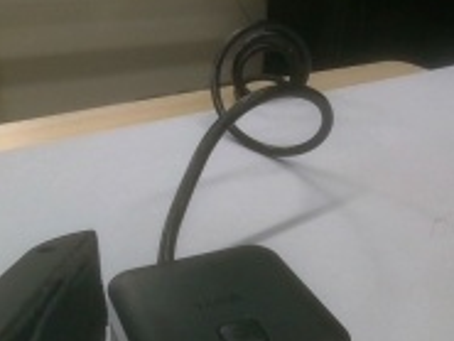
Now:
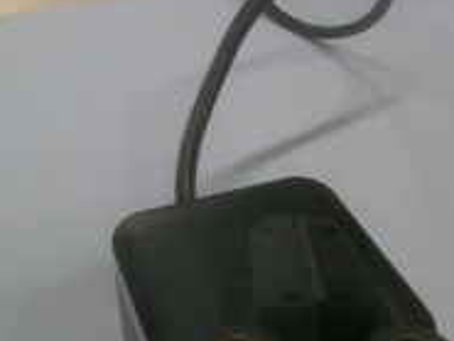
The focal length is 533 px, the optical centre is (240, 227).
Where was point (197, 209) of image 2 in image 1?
[174, 268]
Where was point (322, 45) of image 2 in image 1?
[282, 162]
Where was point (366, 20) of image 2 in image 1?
[315, 140]
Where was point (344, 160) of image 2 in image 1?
[301, 248]
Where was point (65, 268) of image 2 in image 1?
hidden
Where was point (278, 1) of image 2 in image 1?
[241, 126]
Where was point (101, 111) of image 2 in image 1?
[97, 217]
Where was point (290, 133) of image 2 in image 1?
[255, 229]
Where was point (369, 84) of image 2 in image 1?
[321, 190]
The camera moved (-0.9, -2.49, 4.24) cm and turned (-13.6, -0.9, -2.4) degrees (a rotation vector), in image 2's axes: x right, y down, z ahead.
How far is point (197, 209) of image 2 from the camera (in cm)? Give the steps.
Same point in image 1: (174, 268)
Lens distortion: small
Without the rotation = (174, 268) rotated by (13.6, 0.9, 2.4) degrees = (183, 138)
Disparity in y = 138 - 209 = -71 px
Pixels from centre = 138 - 227 = -89 px
Depth = (focal length × move down - pixels from centre × move ahead) / disparity = (533 × (-2.49) - (-89) × 4.24) / (-71) = (-1327.17 - (-377.36)) / (-71) = -949.81 / (-71) = 13.4 cm
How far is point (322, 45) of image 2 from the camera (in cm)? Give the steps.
Same point in image 1: (282, 162)
Lens distortion: small
Without the rotation = (282, 162) rotated by (13.6, 0.9, 2.4) degrees = (299, 29)
Disparity in x = 299 - 322 = -23 px
Pixels from centre = 299 - 240 = 59 px
Depth = (focal length × move right - pixels from centre × move ahead) / disparity = (533 × (-0.9) - 59 × 4.24) / (-23) = (-479.7 - 250.16) / (-23) = -729.86 / (-23) = 31.7 cm
